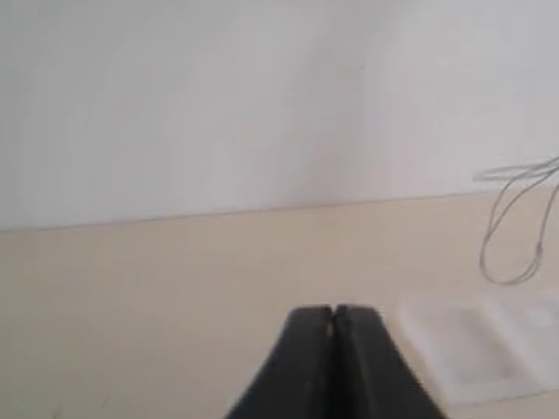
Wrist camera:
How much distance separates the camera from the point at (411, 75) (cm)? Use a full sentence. Relative to the camera, the point at (411, 75) sits at a depth of 80 centimeters.
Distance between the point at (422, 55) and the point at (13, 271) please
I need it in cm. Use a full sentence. Measured in 3D, the distance from the point at (422, 55) to the point at (13, 271) is 45 centimeters.
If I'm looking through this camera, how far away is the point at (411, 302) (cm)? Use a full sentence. The camera sees the point at (411, 302) at a depth of 72 centimeters.
